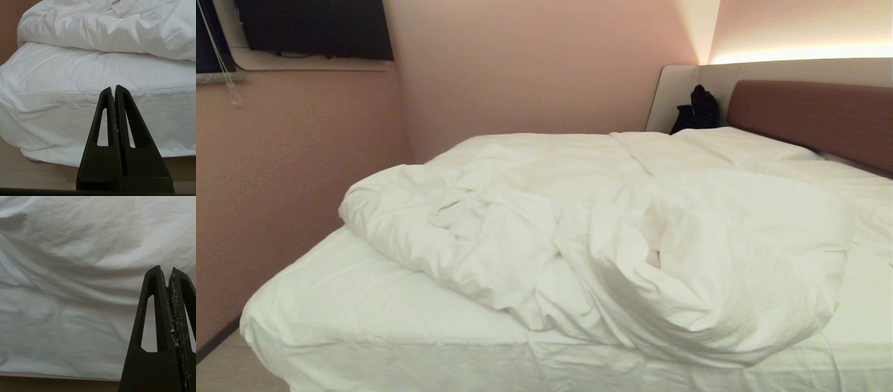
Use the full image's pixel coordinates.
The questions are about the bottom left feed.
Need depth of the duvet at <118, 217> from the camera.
11.3 inches.

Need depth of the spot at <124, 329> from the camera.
16.9 inches.

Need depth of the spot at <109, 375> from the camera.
20.3 inches.

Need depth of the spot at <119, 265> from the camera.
11.7 inches.

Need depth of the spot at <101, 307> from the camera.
16.6 inches.

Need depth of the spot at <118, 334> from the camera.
17.4 inches.

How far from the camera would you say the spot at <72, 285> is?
14.5 inches.

